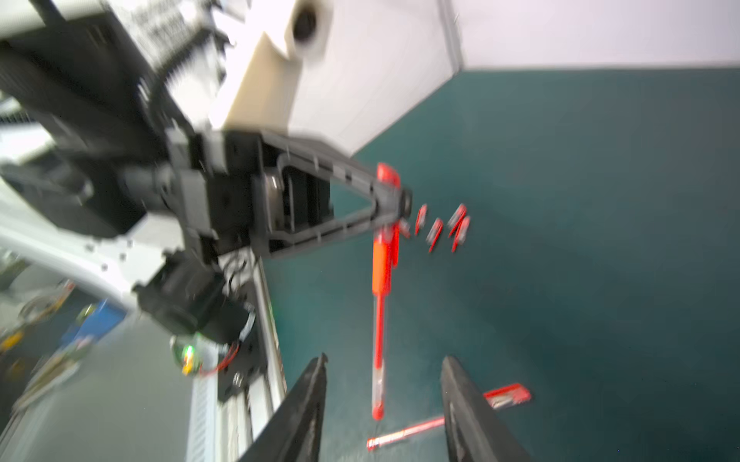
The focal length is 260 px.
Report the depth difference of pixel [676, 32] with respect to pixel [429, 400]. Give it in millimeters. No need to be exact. 143
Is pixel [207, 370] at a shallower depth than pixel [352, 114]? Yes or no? Yes
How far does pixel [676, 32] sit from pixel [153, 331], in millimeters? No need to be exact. 1019
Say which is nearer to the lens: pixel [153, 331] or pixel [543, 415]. pixel [543, 415]
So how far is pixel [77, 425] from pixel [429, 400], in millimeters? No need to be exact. 583
